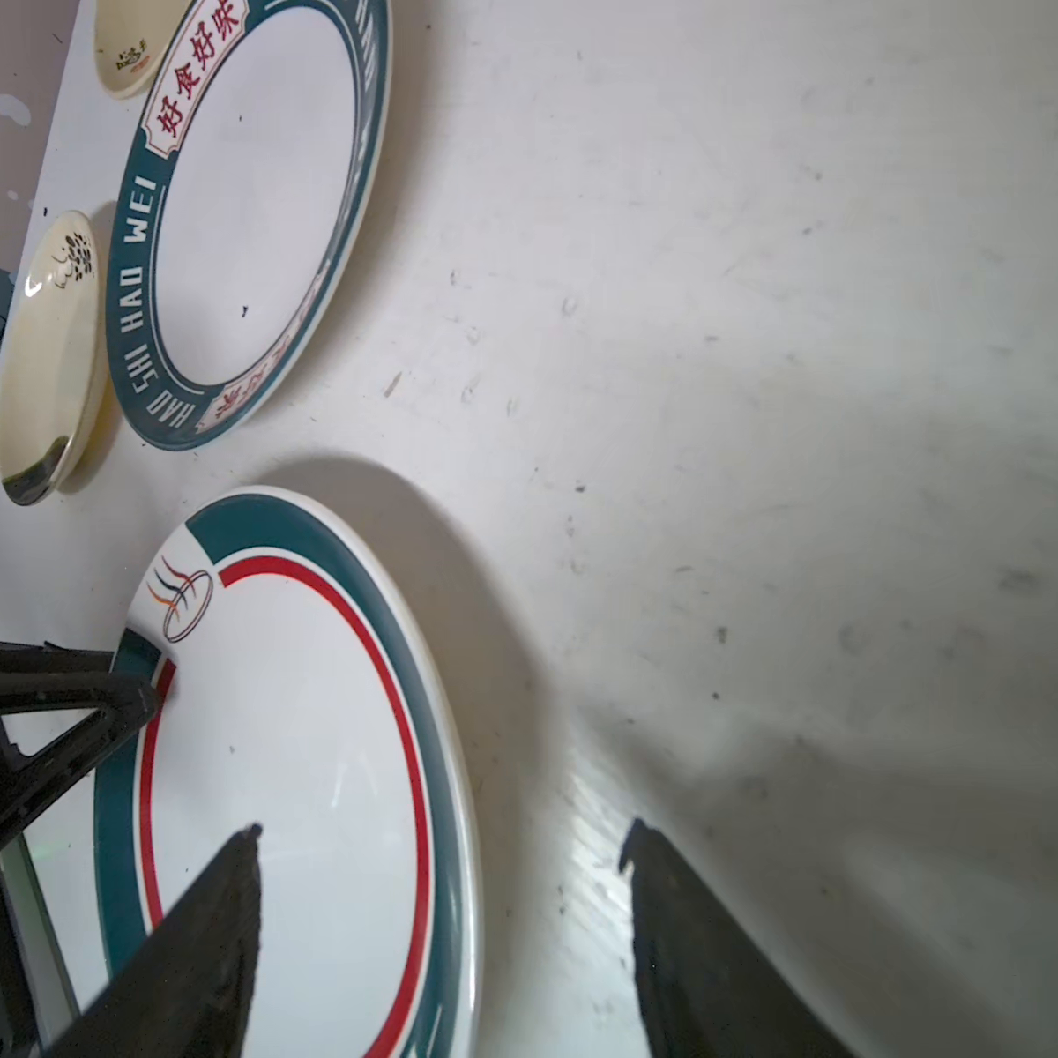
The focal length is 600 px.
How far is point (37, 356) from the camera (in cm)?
36.3
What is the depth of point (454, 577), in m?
0.147
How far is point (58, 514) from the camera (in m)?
0.341
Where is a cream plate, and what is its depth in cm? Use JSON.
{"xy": [53, 372], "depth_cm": 35.6}
